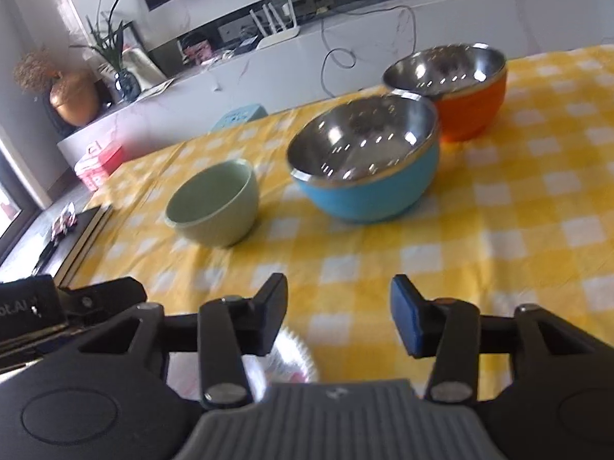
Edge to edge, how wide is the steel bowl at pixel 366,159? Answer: approx. 10.8 centimetres
